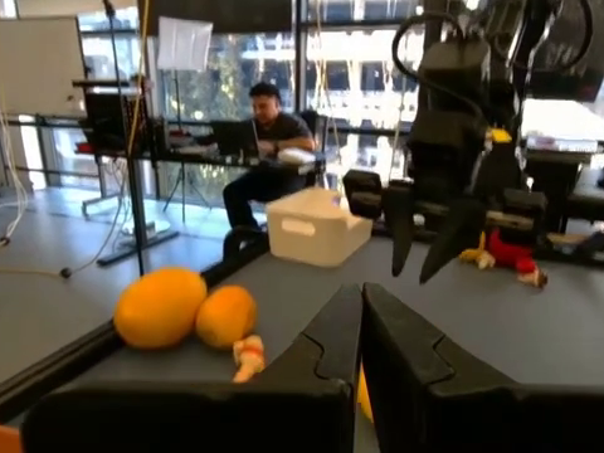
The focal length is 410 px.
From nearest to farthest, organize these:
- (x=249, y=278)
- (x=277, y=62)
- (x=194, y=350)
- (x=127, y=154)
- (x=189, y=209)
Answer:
(x=194, y=350), (x=249, y=278), (x=127, y=154), (x=277, y=62), (x=189, y=209)

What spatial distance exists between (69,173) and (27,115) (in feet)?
1.998

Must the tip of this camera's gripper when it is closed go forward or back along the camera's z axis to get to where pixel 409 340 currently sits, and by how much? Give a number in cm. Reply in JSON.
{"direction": "back", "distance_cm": 3.9}

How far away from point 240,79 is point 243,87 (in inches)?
2.67

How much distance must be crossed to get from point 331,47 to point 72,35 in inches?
85.05

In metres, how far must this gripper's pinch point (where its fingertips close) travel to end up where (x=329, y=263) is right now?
0.512

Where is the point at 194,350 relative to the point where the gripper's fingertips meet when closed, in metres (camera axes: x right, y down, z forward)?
(-0.125, 0.106, 0.311)

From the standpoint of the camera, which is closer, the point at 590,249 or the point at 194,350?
the point at 194,350

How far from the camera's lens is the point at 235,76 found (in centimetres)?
362.4

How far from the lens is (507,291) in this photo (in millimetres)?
554

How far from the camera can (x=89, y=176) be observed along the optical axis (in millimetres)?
4059

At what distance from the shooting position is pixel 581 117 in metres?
2.887

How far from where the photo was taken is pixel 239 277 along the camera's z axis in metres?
0.596

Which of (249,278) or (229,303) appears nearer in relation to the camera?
(229,303)

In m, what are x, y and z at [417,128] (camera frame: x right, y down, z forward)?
(0.099, -0.083, 0.344)

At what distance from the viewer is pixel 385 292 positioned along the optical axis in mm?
96

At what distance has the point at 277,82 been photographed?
3.531m

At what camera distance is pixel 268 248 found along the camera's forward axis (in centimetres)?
69.7

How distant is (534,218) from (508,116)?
140 millimetres

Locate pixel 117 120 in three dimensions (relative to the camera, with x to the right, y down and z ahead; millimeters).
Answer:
(-999, -577, 2269)

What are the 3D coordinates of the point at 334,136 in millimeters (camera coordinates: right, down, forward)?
(278, -768, 3489)

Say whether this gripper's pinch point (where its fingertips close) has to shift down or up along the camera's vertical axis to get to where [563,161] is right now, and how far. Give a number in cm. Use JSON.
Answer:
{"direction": "up", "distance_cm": 16.9}

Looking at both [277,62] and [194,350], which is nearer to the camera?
[194,350]

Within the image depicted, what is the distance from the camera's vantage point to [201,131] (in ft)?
9.397

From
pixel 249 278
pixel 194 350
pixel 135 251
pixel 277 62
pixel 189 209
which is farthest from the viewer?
pixel 189 209

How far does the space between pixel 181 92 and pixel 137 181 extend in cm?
144.0

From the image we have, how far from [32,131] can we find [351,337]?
4.917m
